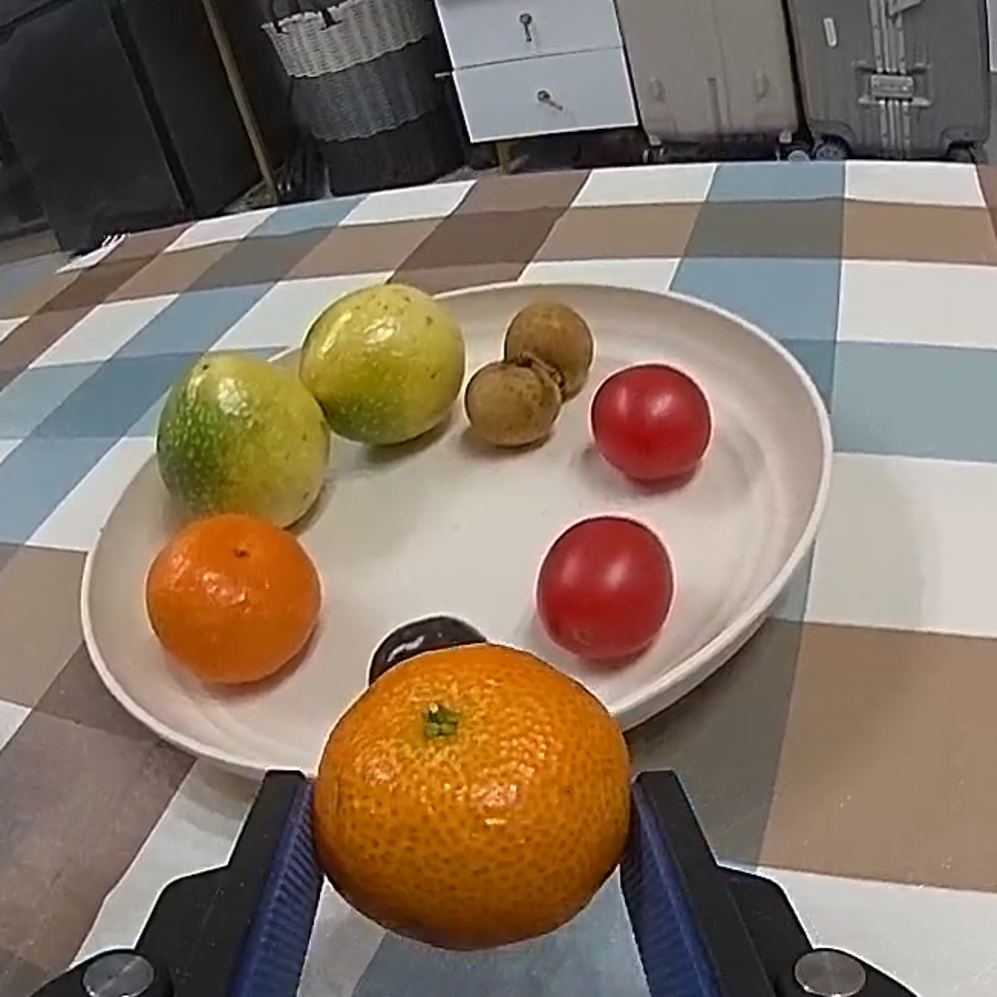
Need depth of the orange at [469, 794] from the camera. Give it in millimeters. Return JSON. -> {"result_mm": 107}
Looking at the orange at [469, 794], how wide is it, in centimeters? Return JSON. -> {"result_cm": 4.0}
